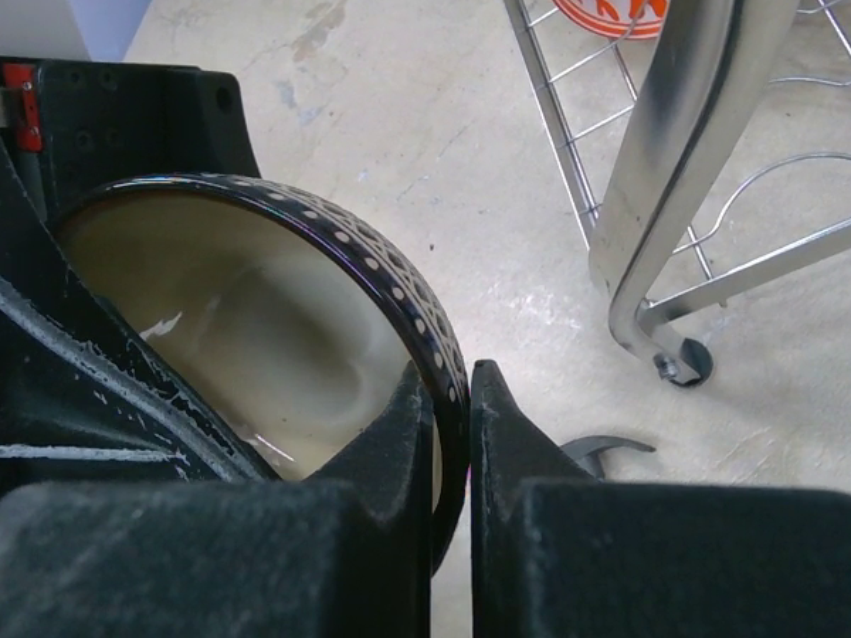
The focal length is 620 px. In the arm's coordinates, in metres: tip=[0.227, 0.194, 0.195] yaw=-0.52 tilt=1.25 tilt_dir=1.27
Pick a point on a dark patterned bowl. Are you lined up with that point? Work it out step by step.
Dark patterned bowl: pixel (308, 223)
Spot straight below the gripper: (662, 430)
Offset right in the picture ≈ 0.002 m
Offset up in the picture ≈ 0.018 m
Picture right, in the arm's axes = (cos(yaw), sin(yaw)) = (cos(-0.52), sin(-0.52)) = (0.868, -0.497)
Picture up, in the arm's axes = (-sin(yaw), cos(yaw)) = (0.497, 0.868)
Move = offset right · picture right + offset up · picture up = 0.002 · (0.868, -0.497) + 0.018 · (0.497, 0.868) = (0.011, 0.015) m
Goal = tip + move = (0.227, 0.194) + (0.011, 0.015) = (0.238, 0.209) m
Length of the move = √(0.011² + 0.015²) = 0.019 m
Lined up (within 0.02 m)? 0.019 < 0.02, so yes
